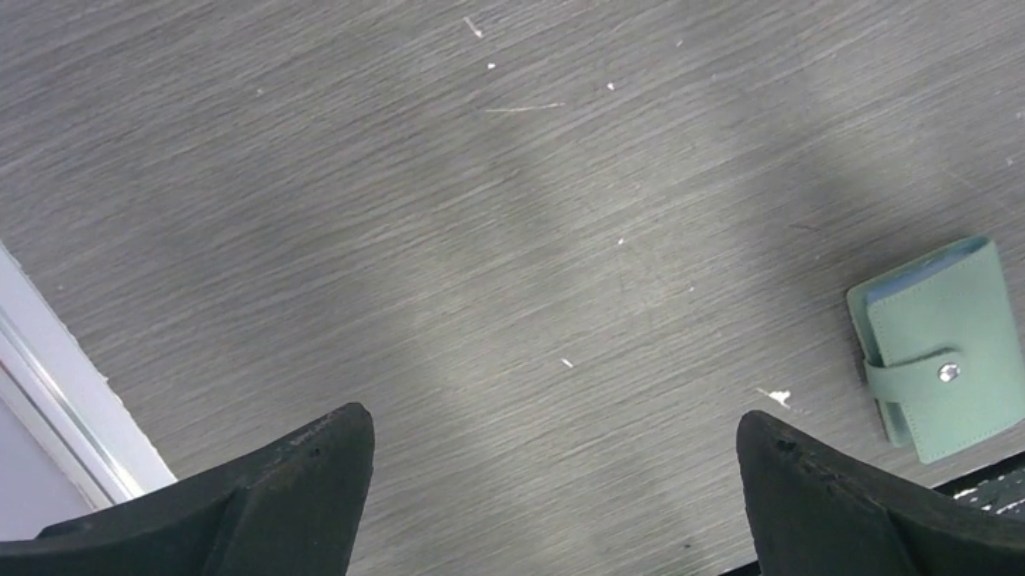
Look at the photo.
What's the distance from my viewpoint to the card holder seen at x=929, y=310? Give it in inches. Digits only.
12.0

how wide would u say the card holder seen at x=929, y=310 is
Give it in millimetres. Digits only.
81

